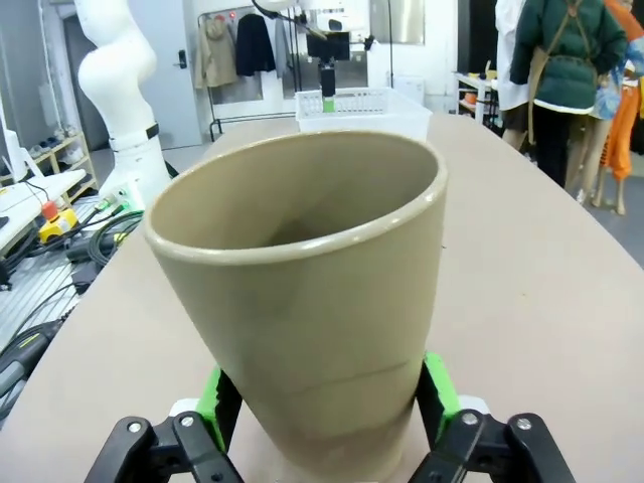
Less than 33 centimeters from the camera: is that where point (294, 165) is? yes
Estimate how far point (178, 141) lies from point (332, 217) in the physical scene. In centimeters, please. Measured point to point, point (332, 217) and point (178, 141) are 405.4 centimeters apart.
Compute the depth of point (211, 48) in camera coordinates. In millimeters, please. From the lens, point (211, 48) is about 3193 millimeters away.
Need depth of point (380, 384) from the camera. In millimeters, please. The estimated depth of point (380, 384) from the camera is 104 millimeters.
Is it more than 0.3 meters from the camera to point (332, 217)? no
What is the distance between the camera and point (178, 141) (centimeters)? The camera is separated from point (178, 141) by 366.3 centimeters.
